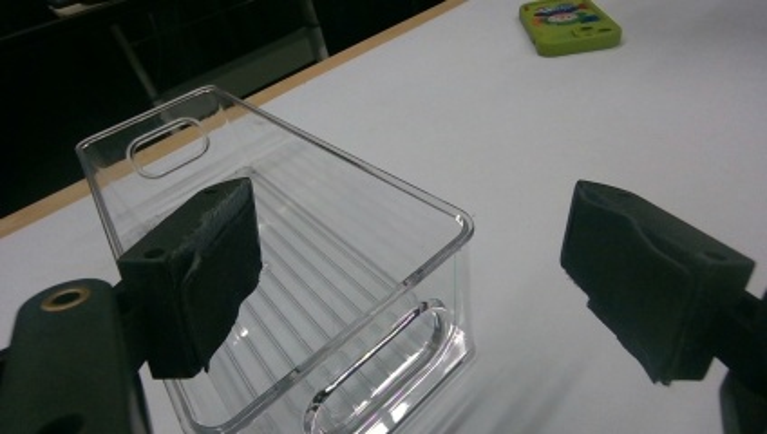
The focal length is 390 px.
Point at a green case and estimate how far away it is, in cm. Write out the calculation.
Location: (568, 26)
Endpoints: (525, 28), (619, 28)
Size in pixels = 619 − 525 = 94 px
Real size ≈ 9.0 cm
Depth = focal length × real size ÷ size in pixels = 390 × 9.0 ÷ 94 = 37.3 cm
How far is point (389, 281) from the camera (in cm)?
21.0
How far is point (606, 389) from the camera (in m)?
0.149
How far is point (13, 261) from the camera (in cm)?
30.0
